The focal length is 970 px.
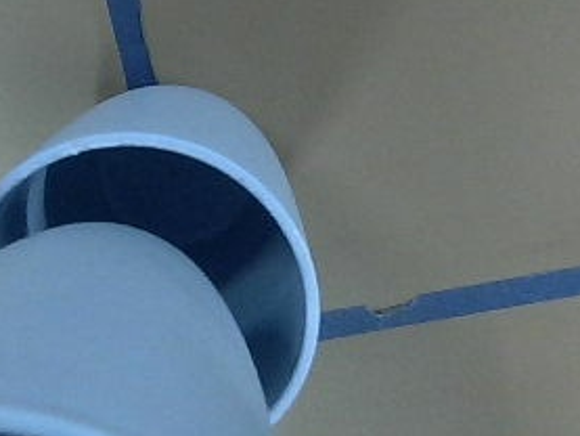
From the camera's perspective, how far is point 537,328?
0.321 m

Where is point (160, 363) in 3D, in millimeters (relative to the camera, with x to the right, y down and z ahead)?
(-19, 21, 139)

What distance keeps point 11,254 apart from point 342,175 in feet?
0.489

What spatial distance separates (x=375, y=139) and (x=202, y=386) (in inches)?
6.68

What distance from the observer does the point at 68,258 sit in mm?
165

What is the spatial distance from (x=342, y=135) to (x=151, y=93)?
0.061 meters

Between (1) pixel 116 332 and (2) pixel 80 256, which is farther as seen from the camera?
(2) pixel 80 256

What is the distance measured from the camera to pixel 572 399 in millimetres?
330

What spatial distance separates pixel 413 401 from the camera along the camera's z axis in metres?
0.329

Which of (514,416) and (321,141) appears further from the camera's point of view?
(514,416)

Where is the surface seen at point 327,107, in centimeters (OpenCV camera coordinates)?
(1.1, -3.4, 29.6)

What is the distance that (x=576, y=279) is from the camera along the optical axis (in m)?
0.316

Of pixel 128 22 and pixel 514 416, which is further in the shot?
pixel 514 416

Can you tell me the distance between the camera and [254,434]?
0.147 metres

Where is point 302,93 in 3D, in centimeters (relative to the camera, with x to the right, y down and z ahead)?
(0.4, -3.8, 29.4)

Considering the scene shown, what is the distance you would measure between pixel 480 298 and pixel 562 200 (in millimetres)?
40

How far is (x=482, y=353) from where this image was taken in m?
0.324

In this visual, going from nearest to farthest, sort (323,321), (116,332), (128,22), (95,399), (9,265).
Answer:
(95,399)
(116,332)
(9,265)
(128,22)
(323,321)

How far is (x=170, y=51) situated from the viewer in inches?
11.37

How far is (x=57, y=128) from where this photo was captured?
0.969 feet

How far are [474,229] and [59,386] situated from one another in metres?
0.207

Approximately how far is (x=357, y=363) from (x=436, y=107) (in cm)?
8.8

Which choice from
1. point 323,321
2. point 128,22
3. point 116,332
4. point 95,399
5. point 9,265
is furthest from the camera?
point 323,321
